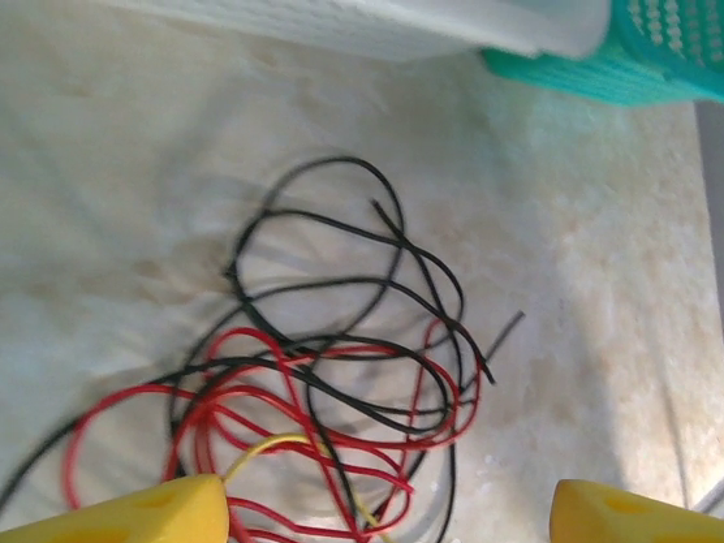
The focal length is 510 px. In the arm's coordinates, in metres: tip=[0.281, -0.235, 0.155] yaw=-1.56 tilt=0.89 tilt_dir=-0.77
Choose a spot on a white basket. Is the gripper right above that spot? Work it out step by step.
White basket: pixel (376, 29)
Going straight down, the gripper lands at: (153, 437)
Error right in the image ≈ 0.064 m
Error up in the image ≈ 0.173 m
Image right, in the arm's axes = (cos(yaw), sin(yaw)) = (cos(-1.56), sin(-1.56)) = (0.011, -1.000)
Image up, in the arm's axes = (-sin(yaw), cos(yaw)) = (1.000, 0.011)
Move = error right * image right + error up * image up = 0.064 * (0.011, -1.000) + 0.173 * (1.000, 0.011) = (0.174, -0.062) m
Target = tip + move = (0.281, -0.235) + (0.174, -0.062) = (0.455, -0.297) m
Distance to move = sqrt(0.174^2 + (-0.062)^2) = 0.185 m
Lined up (within 0.02 m)? 0.185 >= 0.02, so no
